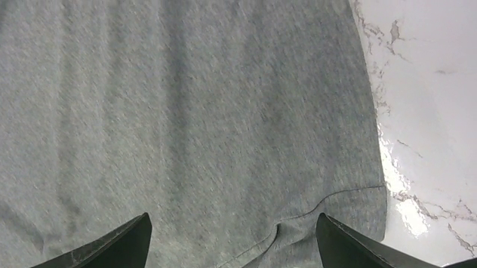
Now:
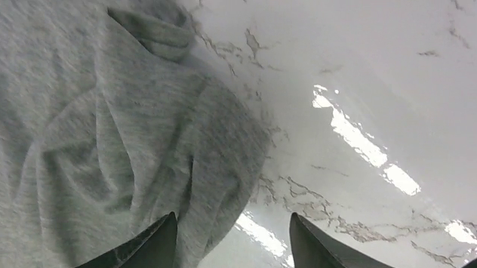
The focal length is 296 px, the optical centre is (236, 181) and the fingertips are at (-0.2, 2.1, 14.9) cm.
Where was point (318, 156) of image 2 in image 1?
[405, 135]
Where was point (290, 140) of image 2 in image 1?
[390, 115]
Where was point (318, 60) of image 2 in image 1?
[439, 61]
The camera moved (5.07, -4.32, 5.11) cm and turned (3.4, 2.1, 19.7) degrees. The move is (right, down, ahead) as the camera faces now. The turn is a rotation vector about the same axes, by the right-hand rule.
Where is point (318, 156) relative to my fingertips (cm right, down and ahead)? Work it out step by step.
Same point in image 1: (405, 135)
Lens distortion: small
Corrected for the turn = (405, 135) rotated by (-3.4, -2.1, -19.7) degrees = (368, 103)
Shift in y = 103 - 156 = -53 px
Pixels from centre = 103 - 181 = -78 px
Depth = (focal length * move down - pixels from centre * move ahead) / shift = (296 * (-4.32) - (-78) * 5.11) / (-53) = (-1278.72 - (-398.58)) / (-53) = -880.14 / (-53) = 16.6 cm
Right of the camera = (x - centre x) * depth / focal length = (318 - 236) * 16.6 / 296 = 4.6 cm
Down from the camera = (y - centre y) * depth / focal length = (156 - 181) * 16.6 / 296 = -1.4 cm
From the fingertips = (right, down, depth) - fingertips = (4.6, -1.4, 16.6) - (-0.2, 2.1, 14.9) = (4.8, -3.5, 1.7) cm
Between the fingers? no
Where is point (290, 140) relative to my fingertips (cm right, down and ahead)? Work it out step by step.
Same point in image 1: (390, 115)
Lens distortion: small
Corrected for the turn = (390, 115) rotated by (-3.4, -2.1, -19.7) degrees = (347, 89)
Shift in x = 347 - 290 = 57 px
Pixels from centre = 347 - 236 = 111 px
Depth = (focal length * move right - pixels from centre * move ahead) / shift = (296 * 5.07 - 111 * 5.11) / 57 = (1500.72 - 567.21) / 57 = 933.51 / 57 = 16.4 cm
Right of the camera = (x - centre x) * depth / focal length = (290 - 236) * 16.4 / 296 = 3.0 cm
Down from the camera = (y - centre y) * depth / focal length = (140 - 181) * 16.4 / 296 = -2.3 cm
From the fingertips = (right, down, depth) - fingertips = (3.0, -2.3, 16.4) - (-0.2, 2.1, 14.9) = (3.2, -4.4, 1.5) cm
Between the fingers? no
